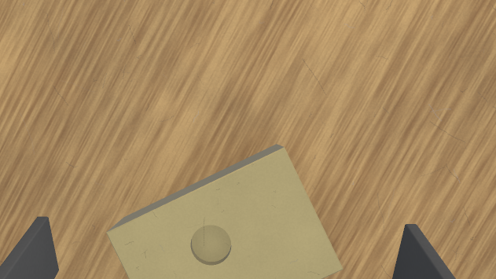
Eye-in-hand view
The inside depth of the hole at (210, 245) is 0.4cm.
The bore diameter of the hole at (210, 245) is 1.7cm.
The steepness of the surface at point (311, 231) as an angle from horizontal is 0 degrees.
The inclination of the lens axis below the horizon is 87 degrees.
